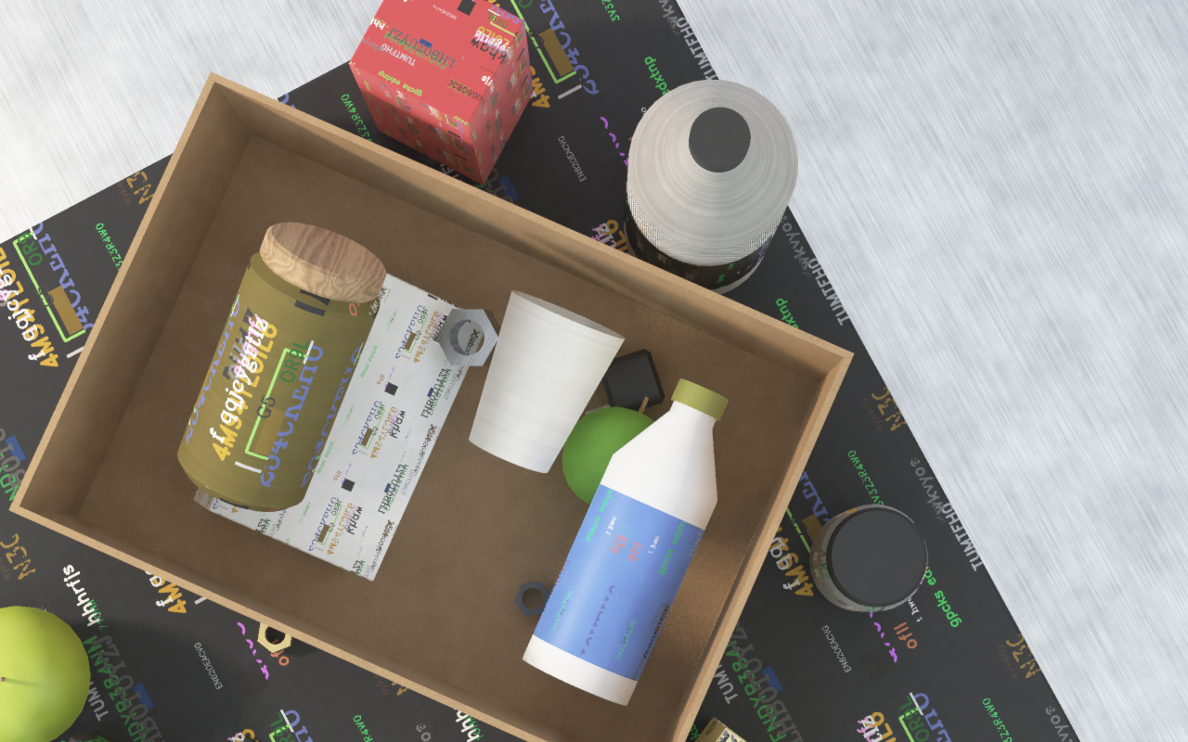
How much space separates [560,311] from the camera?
1.593m

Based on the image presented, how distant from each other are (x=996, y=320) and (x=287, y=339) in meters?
1.156

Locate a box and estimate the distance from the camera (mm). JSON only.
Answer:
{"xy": [445, 79], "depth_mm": 1469}

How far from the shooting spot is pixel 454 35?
147.1 centimetres

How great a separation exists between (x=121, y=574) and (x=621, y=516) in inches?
12.68

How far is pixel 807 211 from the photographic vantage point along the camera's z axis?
2501 millimetres

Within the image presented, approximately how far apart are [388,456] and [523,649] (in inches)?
5.92

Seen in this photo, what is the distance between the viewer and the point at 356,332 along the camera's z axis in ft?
4.843

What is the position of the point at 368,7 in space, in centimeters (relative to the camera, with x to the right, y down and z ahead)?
(-20.4, -32.9, 251.8)

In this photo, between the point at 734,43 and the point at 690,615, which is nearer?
the point at 690,615

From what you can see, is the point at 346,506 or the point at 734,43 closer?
the point at 346,506

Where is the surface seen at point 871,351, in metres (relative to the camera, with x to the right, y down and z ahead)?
(0.249, -0.018, 2.490)

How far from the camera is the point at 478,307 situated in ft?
5.451

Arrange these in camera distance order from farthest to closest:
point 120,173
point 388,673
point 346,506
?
point 120,173, point 346,506, point 388,673

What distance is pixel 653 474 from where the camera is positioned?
5.018 ft

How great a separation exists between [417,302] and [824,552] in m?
0.272

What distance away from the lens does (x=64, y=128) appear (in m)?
2.508

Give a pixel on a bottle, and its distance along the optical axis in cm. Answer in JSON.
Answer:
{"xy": [708, 182], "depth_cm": 138.7}

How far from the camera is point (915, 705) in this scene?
164.4 centimetres
